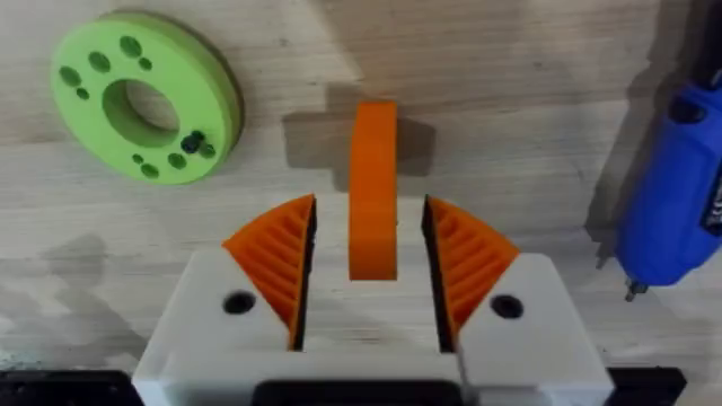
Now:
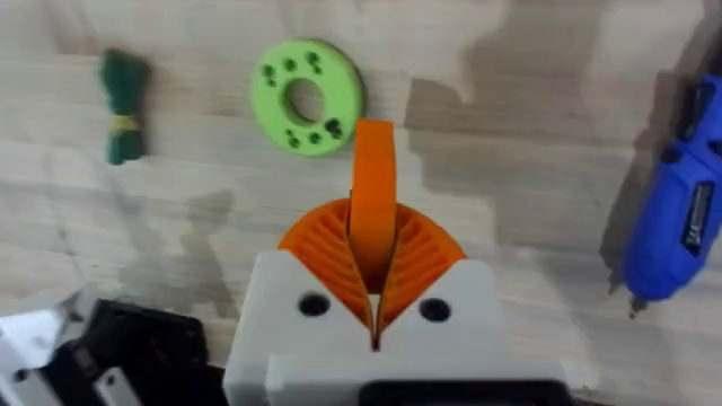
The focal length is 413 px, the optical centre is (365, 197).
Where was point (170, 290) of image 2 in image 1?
[73, 350]
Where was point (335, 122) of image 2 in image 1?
[199, 135]
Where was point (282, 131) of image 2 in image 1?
[128, 157]
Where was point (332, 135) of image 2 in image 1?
[201, 154]
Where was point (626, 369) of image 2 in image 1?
[619, 336]
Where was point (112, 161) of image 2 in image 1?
out of view
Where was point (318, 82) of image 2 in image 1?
[152, 83]
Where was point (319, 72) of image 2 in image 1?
[149, 67]
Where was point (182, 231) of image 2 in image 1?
[54, 289]
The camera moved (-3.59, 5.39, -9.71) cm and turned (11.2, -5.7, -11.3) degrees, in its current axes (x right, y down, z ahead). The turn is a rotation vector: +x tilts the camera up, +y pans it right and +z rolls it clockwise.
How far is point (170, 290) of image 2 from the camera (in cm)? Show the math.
Match in image 1: (73, 350)
Lens distortion: small
Without the rotation = (73, 350) rotated by (-11.2, 5.7, 11.3) degrees = (79, 375)
Shift in x = 79 - 170 = -91 px
Pixels from centre = 79 - 365 = -286 px
Depth = (focal length * move right - pixels from centre * move ahead) / shift = (413 * (-3.59) - (-286) * (-9.71)) / (-91) = (-1482.67 - 2777.06) / (-91) = -4259.73 / (-91) = 46.8 cm
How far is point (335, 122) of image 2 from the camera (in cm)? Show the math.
Match in image 1: (199, 135)
Lens distortion: small
Without the rotation = (199, 135) rotated by (-11.2, 5.7, 11.3) degrees = (254, 191)
Shift in x = 254 - 335 = -81 px
Pixels from centre = 254 - 365 = -111 px
Depth = (focal length * move right - pixels from centre * move ahead) / shift = (413 * (-3.59) - (-111) * (-9.71)) / (-81) = (-1482.67 - 1077.81) / (-81) = -2560.48 / (-81) = 31.6 cm
